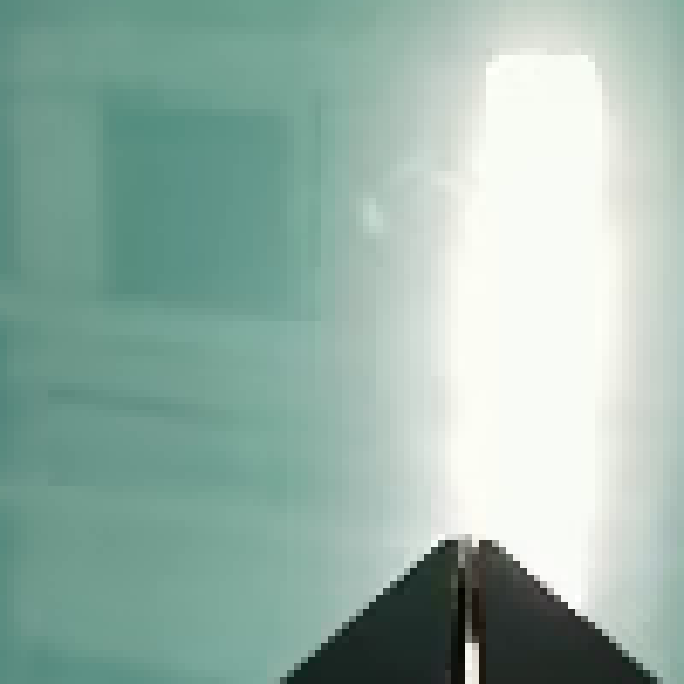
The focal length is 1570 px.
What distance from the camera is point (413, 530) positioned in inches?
16.74

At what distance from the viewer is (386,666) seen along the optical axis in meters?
0.133

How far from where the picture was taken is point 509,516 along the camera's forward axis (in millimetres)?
414

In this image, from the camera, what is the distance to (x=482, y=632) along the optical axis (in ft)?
0.482

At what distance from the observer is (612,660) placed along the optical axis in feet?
0.445

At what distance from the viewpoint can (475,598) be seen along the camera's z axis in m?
0.153
